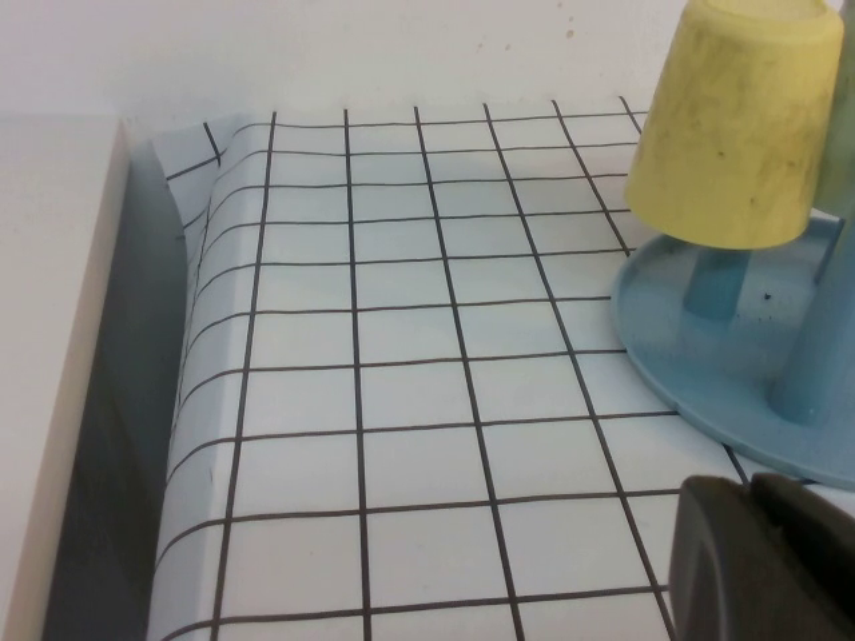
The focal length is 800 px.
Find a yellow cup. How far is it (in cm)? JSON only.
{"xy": [738, 120], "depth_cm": 30.8}
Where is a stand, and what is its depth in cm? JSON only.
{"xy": [708, 362], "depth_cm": 36.6}
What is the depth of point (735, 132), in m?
0.311
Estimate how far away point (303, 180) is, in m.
0.497
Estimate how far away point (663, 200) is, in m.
0.340
